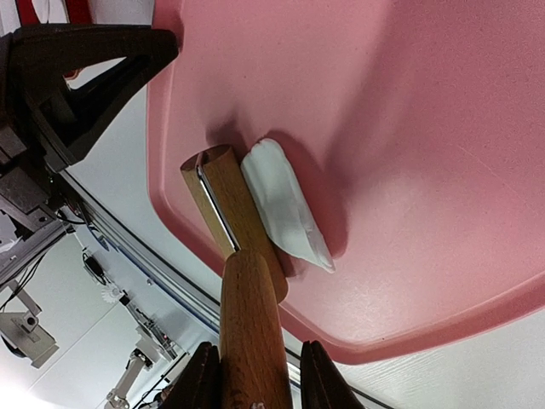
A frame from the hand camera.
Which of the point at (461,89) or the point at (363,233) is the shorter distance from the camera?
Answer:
point at (461,89)
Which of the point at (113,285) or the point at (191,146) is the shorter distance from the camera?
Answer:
point at (191,146)
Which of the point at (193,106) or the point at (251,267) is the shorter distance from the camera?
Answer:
point at (251,267)
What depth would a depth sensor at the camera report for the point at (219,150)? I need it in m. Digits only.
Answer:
0.146
